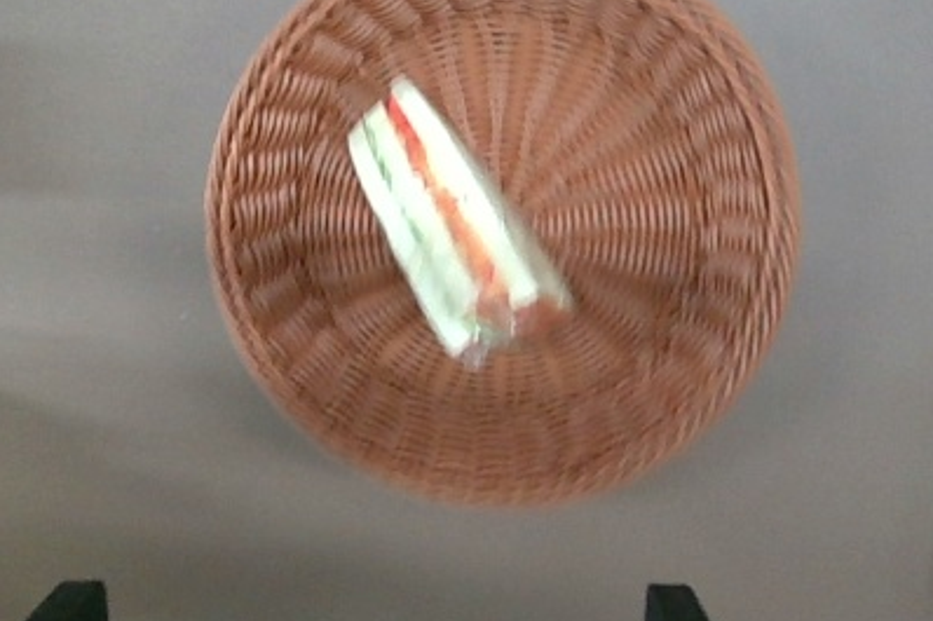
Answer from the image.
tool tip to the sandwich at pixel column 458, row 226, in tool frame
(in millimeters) 16 mm right; 47 mm up; 249 mm forward
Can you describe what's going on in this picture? A wrapped sandwich with pale bread and red-orange and green fillings lies in a round, brown woven basket. The basket sits on a plain grey surface, seen from above. Two dark gripper tips poke in at the bottom edge of the view.
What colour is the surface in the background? Grey
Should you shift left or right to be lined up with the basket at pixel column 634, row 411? right
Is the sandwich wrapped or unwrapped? Wrapped in clear plastic
